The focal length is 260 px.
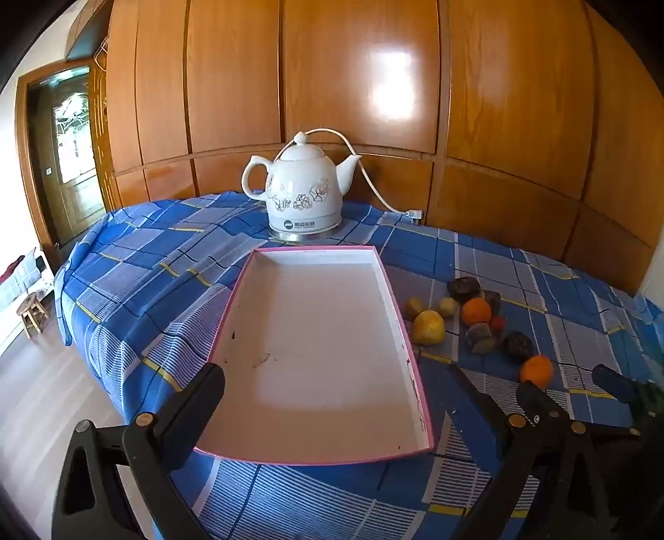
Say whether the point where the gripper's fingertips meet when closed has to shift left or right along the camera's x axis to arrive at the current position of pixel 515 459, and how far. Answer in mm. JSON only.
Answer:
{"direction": "right", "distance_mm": 54}

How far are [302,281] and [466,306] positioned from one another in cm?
22.7

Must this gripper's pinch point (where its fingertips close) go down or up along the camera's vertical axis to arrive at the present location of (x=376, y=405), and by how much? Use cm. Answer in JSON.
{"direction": "down", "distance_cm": 7.0}

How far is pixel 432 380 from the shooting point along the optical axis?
0.768 ft

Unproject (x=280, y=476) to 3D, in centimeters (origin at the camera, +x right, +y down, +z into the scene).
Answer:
(-4.1, 15.3, 16.6)

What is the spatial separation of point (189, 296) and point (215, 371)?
0.964 ft

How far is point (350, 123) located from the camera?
50.0 centimetres

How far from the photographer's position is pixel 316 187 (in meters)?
0.422

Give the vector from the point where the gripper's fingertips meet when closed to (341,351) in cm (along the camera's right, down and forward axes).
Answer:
(1.2, 3.0, 13.4)

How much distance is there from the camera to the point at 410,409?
20.6cm

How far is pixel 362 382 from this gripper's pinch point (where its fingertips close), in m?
0.120

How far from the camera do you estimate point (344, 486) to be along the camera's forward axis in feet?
0.517

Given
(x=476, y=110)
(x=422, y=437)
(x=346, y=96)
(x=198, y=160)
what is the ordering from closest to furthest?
(x=422, y=437), (x=476, y=110), (x=346, y=96), (x=198, y=160)

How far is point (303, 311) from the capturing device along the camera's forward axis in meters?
0.313

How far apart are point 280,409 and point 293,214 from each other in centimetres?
34.0

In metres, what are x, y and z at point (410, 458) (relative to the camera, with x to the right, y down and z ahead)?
(0.067, 0.140, 0.171)

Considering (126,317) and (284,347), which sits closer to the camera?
(284,347)

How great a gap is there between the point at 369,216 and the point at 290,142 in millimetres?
280

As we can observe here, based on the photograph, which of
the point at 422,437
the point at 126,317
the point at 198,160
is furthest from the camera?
the point at 198,160

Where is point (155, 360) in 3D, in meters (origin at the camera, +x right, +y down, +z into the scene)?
(-0.208, 0.084, 0.244)

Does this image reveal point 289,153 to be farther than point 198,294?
Yes

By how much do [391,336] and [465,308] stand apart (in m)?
0.107

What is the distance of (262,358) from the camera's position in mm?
255

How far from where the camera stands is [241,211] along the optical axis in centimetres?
58.7

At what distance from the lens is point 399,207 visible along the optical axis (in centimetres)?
57.7

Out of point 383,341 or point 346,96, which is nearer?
point 383,341

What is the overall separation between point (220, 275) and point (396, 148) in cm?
45.8
